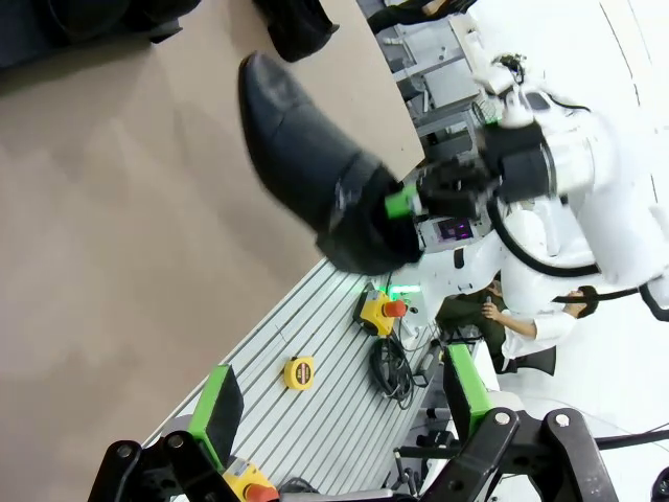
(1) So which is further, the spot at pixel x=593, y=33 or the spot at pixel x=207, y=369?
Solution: the spot at pixel x=593, y=33
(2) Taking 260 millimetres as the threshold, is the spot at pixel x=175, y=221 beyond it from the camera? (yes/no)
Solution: yes
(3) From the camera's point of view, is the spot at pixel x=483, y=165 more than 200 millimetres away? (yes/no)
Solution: yes
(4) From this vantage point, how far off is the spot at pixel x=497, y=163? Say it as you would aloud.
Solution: three hundred sixty-one millimetres
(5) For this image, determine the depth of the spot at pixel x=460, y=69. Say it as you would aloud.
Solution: three thousand six hundred fifty-nine millimetres
